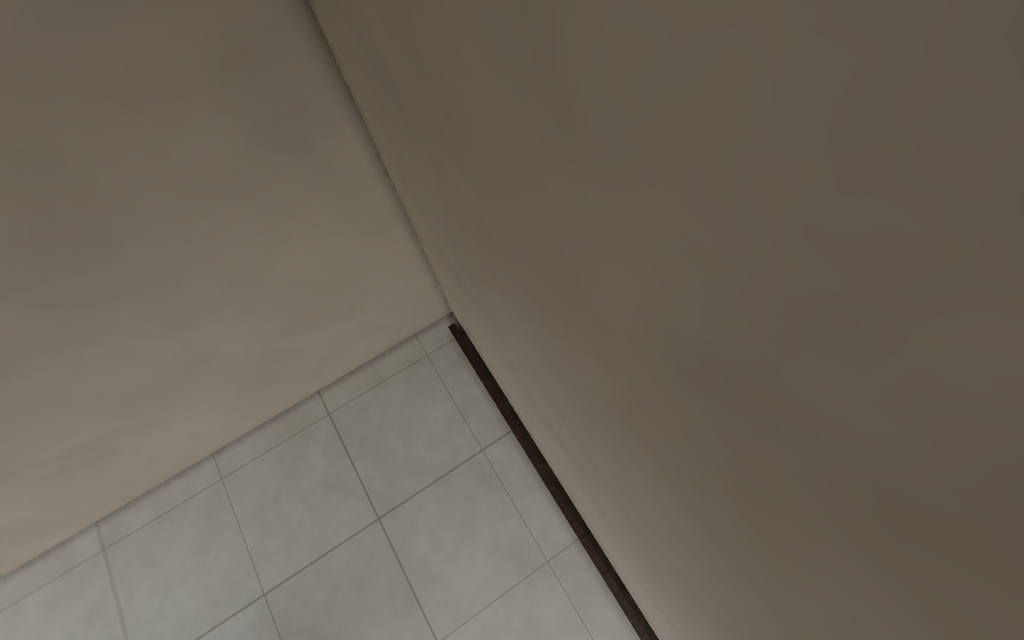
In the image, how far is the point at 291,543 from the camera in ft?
6.321

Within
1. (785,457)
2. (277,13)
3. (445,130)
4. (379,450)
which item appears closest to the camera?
(785,457)

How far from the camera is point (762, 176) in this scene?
0.116 metres

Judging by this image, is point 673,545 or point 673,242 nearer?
point 673,242

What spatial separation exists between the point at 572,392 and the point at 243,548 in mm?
2215

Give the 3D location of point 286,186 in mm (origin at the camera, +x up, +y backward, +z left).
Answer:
(343, -1018, 580)

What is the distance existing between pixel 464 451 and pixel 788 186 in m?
2.094

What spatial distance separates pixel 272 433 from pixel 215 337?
37.99 inches

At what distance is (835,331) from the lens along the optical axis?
0.401 ft

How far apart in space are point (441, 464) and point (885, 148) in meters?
2.142

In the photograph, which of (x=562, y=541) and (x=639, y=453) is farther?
(x=562, y=541)

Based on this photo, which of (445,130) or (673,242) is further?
(445,130)

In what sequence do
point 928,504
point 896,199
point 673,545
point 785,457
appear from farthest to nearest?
point 673,545, point 785,457, point 928,504, point 896,199

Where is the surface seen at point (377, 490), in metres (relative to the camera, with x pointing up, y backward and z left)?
(-0.861, -1.997, 0.679)

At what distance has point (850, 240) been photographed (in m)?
0.104

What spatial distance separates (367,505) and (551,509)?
917 millimetres

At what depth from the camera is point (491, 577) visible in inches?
73.48

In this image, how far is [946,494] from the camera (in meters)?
0.119

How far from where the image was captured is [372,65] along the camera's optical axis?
20.72 inches

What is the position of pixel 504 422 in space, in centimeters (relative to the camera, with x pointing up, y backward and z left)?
(-54.3, -209.4, 4.0)

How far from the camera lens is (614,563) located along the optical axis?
5.424 feet

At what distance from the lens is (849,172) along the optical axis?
9.5 centimetres

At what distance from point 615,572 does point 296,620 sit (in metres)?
1.495
